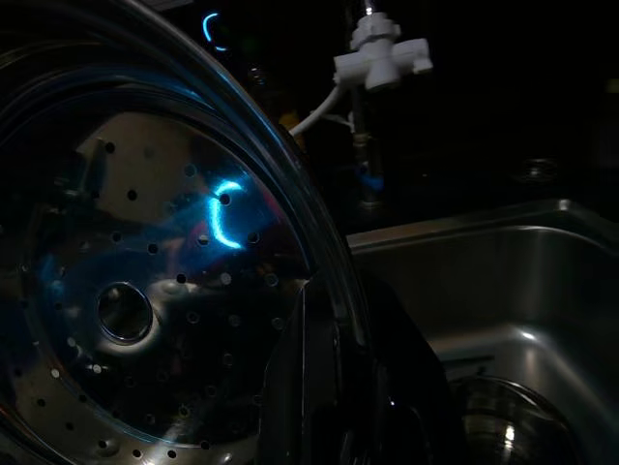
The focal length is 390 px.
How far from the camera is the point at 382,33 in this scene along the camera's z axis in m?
0.325

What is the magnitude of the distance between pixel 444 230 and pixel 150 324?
42.8 centimetres

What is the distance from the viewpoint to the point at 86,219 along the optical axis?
5.58 inches

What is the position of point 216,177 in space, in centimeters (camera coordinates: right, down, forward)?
(-3.0, -1.6, 12.6)

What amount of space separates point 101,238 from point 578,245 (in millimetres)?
493

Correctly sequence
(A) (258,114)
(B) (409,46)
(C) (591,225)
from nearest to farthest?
(A) (258,114) → (B) (409,46) → (C) (591,225)

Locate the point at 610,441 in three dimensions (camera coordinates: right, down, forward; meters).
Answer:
(0.319, 0.225, 0.412)

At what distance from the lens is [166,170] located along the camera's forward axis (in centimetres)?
13.0

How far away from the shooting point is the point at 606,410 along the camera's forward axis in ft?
1.406

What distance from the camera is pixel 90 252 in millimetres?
146

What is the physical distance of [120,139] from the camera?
131 mm

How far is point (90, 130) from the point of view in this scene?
13.2 cm

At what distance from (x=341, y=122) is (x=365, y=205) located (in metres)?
0.123

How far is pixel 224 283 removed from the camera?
13.4cm

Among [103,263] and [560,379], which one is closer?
[103,263]

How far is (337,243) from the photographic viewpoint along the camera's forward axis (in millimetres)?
72

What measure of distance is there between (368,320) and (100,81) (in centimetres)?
10.9

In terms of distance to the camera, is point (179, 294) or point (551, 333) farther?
point (551, 333)

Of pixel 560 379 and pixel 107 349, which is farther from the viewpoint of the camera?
pixel 560 379

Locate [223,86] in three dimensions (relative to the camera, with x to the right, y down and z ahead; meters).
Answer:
(-0.015, -0.025, 0.068)

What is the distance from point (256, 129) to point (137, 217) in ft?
0.286

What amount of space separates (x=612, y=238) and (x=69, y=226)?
1.681 feet

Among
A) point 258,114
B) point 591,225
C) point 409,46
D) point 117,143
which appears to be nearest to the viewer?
point 258,114
